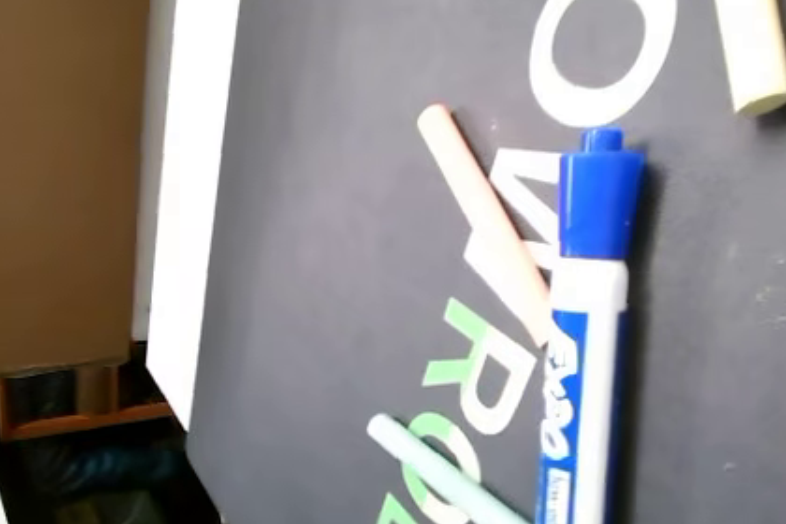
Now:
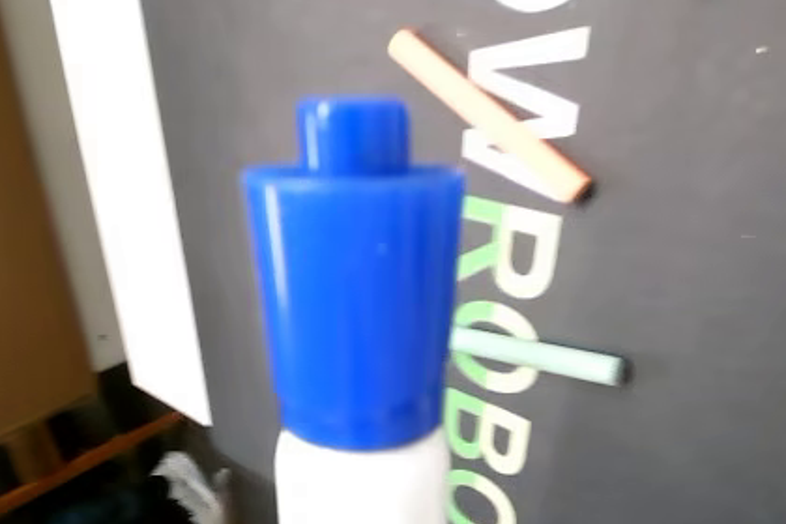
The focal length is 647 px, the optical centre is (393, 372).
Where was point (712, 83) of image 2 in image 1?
[735, 269]
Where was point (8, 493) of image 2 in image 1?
[61, 417]
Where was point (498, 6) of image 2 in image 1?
[538, 108]
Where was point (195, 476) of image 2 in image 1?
hidden
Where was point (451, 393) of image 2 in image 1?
[390, 499]
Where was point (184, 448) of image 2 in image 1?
hidden
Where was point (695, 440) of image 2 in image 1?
out of view
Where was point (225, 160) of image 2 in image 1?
[264, 181]
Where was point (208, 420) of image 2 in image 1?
[188, 426]
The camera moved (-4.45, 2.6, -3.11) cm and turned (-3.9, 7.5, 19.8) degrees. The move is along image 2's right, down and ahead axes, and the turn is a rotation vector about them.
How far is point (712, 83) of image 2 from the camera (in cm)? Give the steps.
In image 1: (735, 269)
Lens distortion: small
Without the rotation = (735, 269) rotated by (3.9, -7.5, -19.8) degrees = (581, 138)
Shift in x = 581 − 712 = -131 px
Pixels from centre = 581 − 393 = 188 px
Depth = (focal length × move right − pixels from centre × move ahead) / shift = (647 × (-4.45) − 188 × (-3.11)) / (-131) = (-2879.15 − (-584.68)) / (-131) = -2294.47 / (-131) = 17.5 cm
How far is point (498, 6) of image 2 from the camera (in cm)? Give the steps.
In image 1: (538, 108)
Lens distortion: small
Without the rotation = (538, 108) rotated by (3.9, -7.5, -19.8) degrees = (349, 39)
Shift in x = 349 − 498 = -149 px
Pixels from centre = 349 − 393 = -44 px
Depth = (focal length × move right − pixels from centre × move ahead) / shift = (647 × (-4.45) − (-44) × (-3.11)) / (-149) = (-2879.15 − 136.84) / (-149) = -3015.99 / (-149) = 20.2 cm
